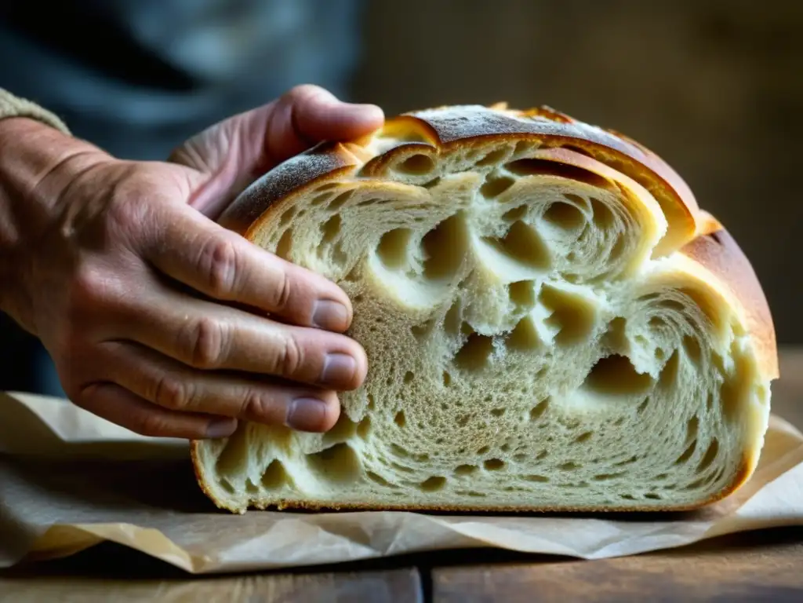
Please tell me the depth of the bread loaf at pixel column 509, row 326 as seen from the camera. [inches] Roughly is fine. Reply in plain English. Maybe 21 in.
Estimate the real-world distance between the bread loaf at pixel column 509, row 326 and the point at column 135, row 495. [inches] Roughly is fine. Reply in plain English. They're about 6 in apart.
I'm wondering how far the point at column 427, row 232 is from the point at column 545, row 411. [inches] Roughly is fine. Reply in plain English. I'd say 3 in.
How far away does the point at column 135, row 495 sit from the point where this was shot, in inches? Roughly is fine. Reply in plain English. It's roughly 22 in from the lens.
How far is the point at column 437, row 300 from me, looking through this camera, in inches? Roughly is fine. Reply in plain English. The point at column 437, row 300 sits about 21 in away.
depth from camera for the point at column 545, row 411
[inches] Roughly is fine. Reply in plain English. I'd estimate 22 in.
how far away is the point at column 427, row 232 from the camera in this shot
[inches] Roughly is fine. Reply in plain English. It's roughly 21 in from the lens.
